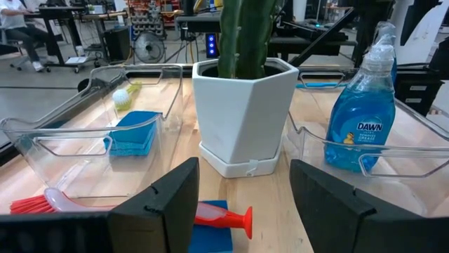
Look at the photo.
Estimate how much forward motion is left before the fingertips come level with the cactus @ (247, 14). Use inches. 6.7 in.
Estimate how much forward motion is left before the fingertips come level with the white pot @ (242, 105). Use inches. 6.3 in.
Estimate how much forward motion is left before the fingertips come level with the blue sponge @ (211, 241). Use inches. 3.0 in.
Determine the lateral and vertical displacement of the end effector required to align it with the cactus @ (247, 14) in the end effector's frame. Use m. Right 0.011 m, up 0.087 m.
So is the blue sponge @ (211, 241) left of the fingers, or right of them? Left.
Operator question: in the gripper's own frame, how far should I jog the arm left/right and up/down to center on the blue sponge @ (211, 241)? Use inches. Left 1.0 in, down 5.0 in.
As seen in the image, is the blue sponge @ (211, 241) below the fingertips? Yes.
